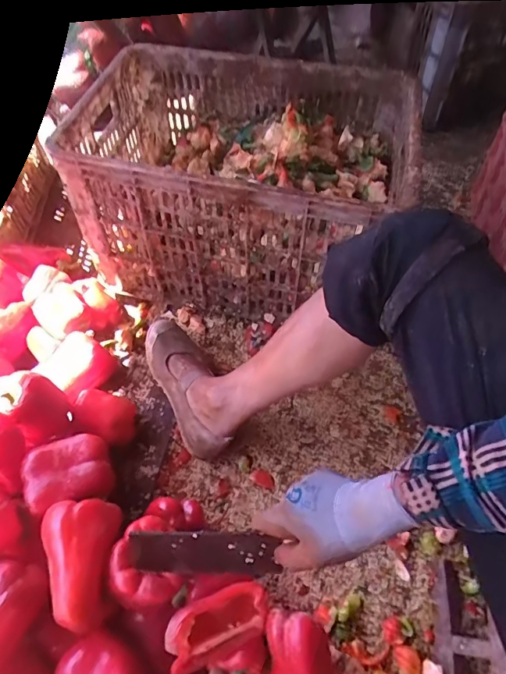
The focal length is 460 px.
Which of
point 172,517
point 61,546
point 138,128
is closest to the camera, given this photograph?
point 61,546

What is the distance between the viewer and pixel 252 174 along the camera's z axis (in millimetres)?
743

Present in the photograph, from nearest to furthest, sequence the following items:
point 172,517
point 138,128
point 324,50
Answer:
point 172,517, point 138,128, point 324,50

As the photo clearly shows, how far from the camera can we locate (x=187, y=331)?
33.27 inches

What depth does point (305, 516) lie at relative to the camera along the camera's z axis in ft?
1.350

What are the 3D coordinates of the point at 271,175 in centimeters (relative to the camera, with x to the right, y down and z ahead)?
(2.9, -25.4, 72.8)

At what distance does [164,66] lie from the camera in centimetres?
80.2

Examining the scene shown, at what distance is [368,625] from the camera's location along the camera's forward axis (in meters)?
0.597

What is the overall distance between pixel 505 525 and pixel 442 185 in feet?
2.875

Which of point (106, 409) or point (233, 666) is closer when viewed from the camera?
point (233, 666)

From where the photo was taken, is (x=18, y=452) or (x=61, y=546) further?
(x=18, y=452)

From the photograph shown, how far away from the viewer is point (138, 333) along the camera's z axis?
84.7 centimetres

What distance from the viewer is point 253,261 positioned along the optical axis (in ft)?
2.364

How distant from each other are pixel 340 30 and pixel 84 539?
112.7 centimetres

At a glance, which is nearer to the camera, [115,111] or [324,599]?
[324,599]

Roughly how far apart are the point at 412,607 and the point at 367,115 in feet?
2.478

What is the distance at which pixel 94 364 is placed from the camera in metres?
0.735

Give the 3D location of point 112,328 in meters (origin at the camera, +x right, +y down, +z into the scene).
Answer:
(-0.254, -0.015, 0.840)

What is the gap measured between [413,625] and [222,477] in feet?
1.044

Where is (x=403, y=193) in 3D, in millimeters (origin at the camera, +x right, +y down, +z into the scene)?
(195, -186, 601)

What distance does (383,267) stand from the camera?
0.442 metres

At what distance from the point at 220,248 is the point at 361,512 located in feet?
1.468

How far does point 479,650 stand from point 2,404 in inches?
26.21
